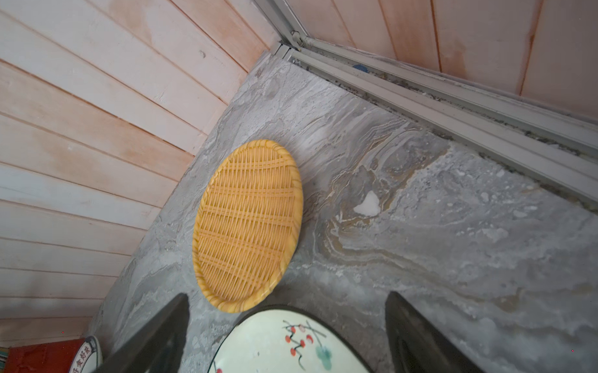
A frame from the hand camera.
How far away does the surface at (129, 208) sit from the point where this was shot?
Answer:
~42.8 cm
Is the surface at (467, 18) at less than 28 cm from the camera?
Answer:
yes
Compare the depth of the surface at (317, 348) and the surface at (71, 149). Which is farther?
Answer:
the surface at (71, 149)
